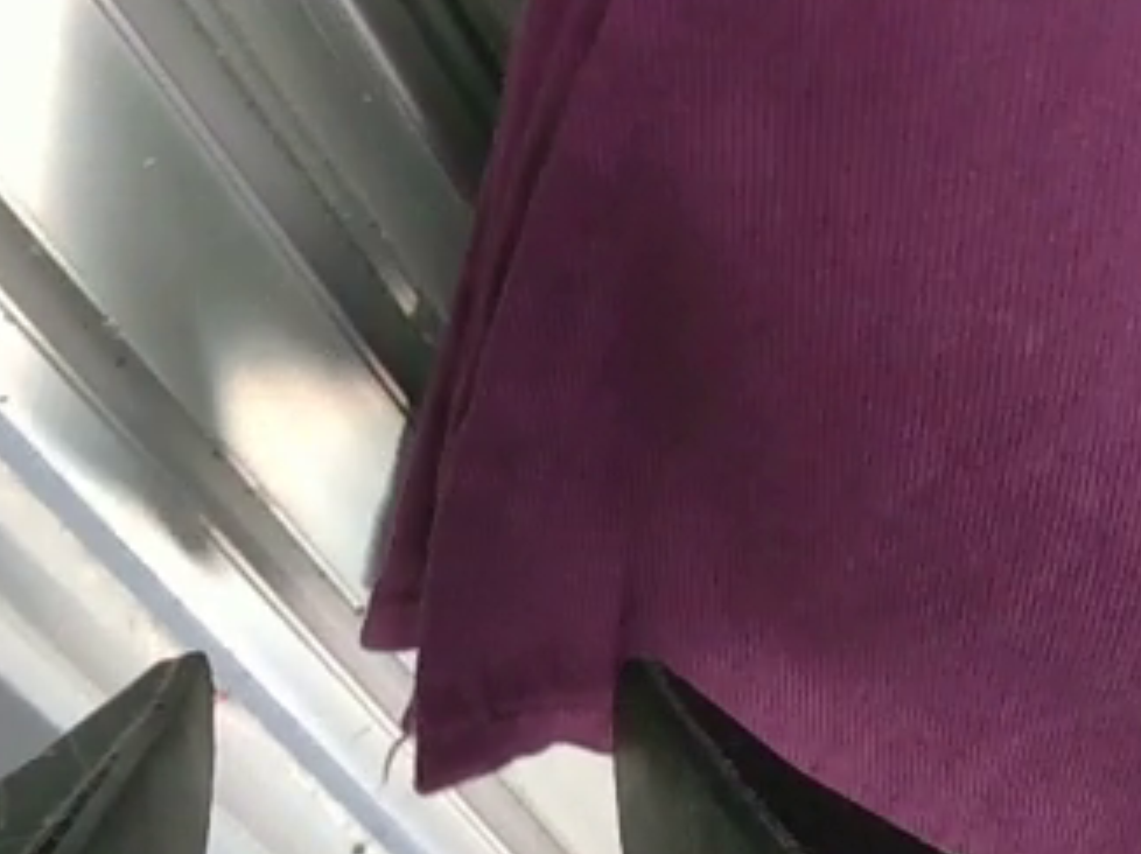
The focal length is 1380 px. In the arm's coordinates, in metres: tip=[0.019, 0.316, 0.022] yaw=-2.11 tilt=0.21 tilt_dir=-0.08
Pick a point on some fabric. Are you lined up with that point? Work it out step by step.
Fabric: pixel (981, 358)
Going straight down, the gripper lands at: (416, 658)
Gap right in the image ≈ 0.055 m
Gap up in the image ≈ 0.037 m
Image right, in the arm's axes = (cos(yaw), sin(yaw)) = (cos(-2.11), sin(-2.11)) = (-0.513, -0.858)
Image up, in the arm's axes = (-sin(yaw), cos(yaw)) = (0.858, -0.513)
Move = gap right × image right + gap up × image up = 0.055 × (-0.513, -0.858) + 0.037 × (0.858, -0.513) = (0.004, -0.066) m
Target = tip + move = (0.019, 0.316) + (0.004, -0.066) = (0.023, 0.250) m
Distance to move = √(0.004² + (-0.066)²) = 0.066 m
Lined up (within 0.02 m)? 0.066 ≥ 0.02, so no
